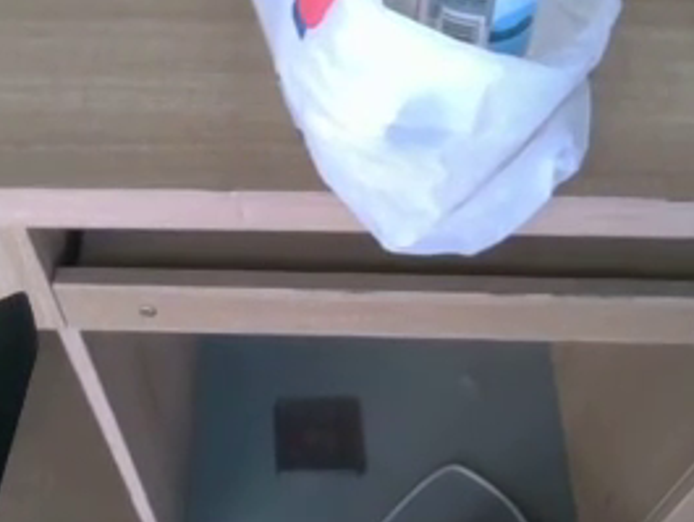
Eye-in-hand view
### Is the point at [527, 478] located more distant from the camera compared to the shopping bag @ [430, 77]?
Yes.

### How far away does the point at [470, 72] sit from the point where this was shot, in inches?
Approximately 13.5 inches.

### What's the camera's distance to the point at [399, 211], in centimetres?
Approximately 37.1 centimetres.

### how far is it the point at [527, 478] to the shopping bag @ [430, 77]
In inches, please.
Approximately 31.5 inches.

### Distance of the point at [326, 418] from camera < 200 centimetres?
Yes.

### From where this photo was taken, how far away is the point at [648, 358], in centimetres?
Approximately 84.1 centimetres.

